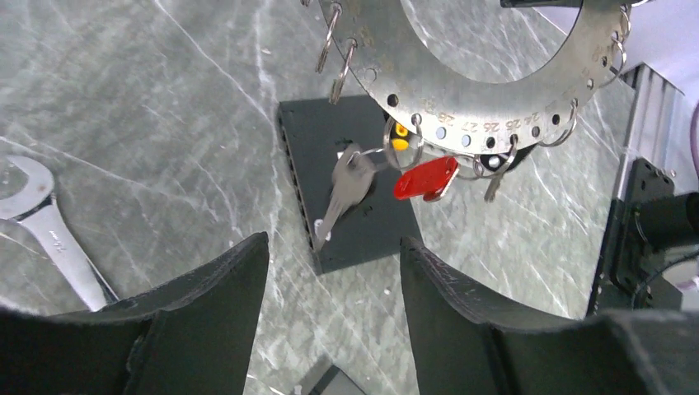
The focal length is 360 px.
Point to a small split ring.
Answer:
(402, 143)

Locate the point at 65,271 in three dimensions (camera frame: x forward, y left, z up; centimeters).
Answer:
(25.2, 20.3, -5.2)

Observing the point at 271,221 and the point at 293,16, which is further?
the point at 293,16

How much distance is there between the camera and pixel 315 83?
367 millimetres

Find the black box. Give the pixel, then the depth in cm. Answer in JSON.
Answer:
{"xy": [363, 230], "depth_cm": 31.2}

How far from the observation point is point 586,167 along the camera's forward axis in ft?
1.522

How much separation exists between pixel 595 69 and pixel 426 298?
0.414 feet

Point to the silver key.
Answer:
[344, 185]

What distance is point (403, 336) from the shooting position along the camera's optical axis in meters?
0.324

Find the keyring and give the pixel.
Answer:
[494,111]

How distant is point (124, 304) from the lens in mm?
79

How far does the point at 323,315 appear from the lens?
1.006ft

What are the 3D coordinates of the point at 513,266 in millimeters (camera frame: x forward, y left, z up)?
(384, -179, -72)

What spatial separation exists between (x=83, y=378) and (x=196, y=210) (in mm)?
263

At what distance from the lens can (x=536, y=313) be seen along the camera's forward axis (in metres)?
0.071

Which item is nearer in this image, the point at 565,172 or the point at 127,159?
the point at 127,159

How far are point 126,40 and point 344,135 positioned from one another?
0.702ft

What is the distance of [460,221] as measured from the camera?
1.238 feet

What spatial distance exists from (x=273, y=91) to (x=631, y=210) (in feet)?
1.529

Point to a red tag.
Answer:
(426,178)

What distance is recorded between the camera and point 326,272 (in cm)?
29.2

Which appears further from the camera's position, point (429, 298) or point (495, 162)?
point (495, 162)
